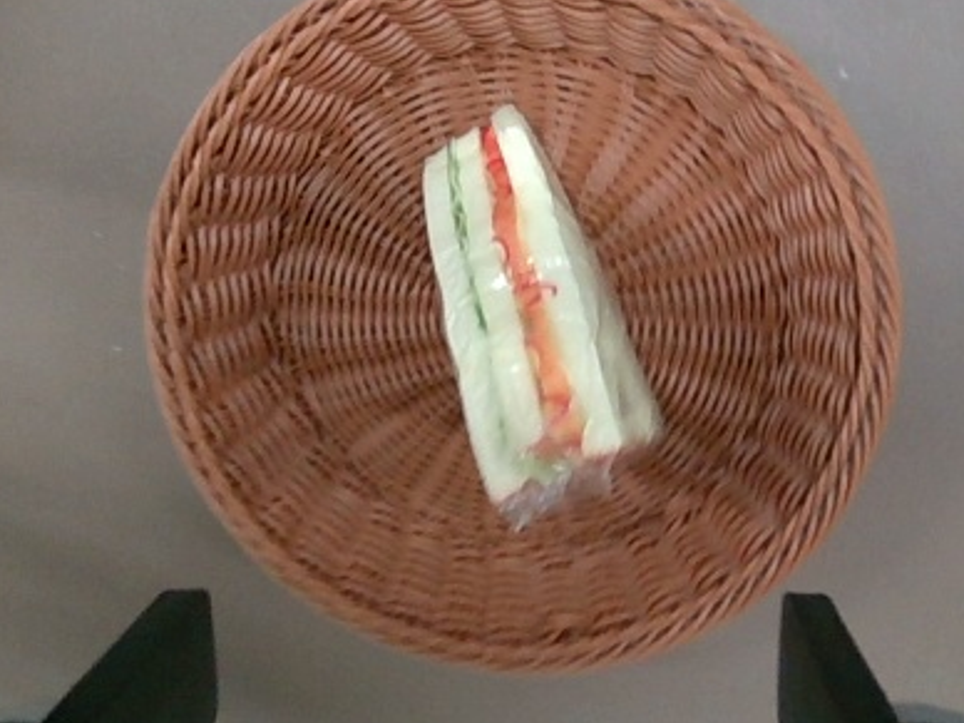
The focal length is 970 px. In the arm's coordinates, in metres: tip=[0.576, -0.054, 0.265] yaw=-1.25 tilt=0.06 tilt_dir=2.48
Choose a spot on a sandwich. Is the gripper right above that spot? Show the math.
Sandwich: at (527, 326)
Where the gripper would land: (558, 371)
Error right in the picture ~ -0.011 m
Error up in the picture ~ 0.012 m
Picture right, in the arm's axes = (cos(yaw), sin(yaw)) = (cos(-1.25), sin(-1.25)) = (0.315, -0.949)
Picture up, in the arm's axes = (-sin(yaw), cos(yaw)) = (0.949, 0.315)
Move = error right * picture right + error up * picture up = -0.011 * (0.315, -0.949) + 0.012 * (0.949, 0.315) = (0.008, 0.014) m
New position = tip + move = (0.576, -0.054) + (0.008, 0.014) = (0.584, -0.040) m
Length of the move = sqrt(0.008**2 + 0.014**2) = 0.016 m
Lined up (within 0.02 m)? 0.016 < 0.02, so yes
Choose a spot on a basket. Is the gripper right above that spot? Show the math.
Basket: at (274, 438)
Where the gripper would land: (558, 371)
Error right in the picture ~ -0.129 m
Error up in the picture ~ -0.055 m
Picture right, in the arm's axes = (cos(yaw), sin(yaw)) = (cos(-1.25), sin(-1.25)) = (0.315, -0.949)
Picture up, in the arm's axes = (-sin(yaw), cos(yaw)) = (0.949, 0.315)
Move = error right * picture right + error up * picture up = -0.129 * (0.315, -0.949) + (-0.055) * (0.949, 0.315) = (-0.093, 0.105) m
New position = tip + move = (0.576, -0.054) + (-0.093, 0.105) = (0.483, 0.051) m
Length of the move = sqrt((-0.093)**2 + 0.105**2) = 0.140 m
Lined up (within 0.02 m)? 0.140 >= 0.02, so no
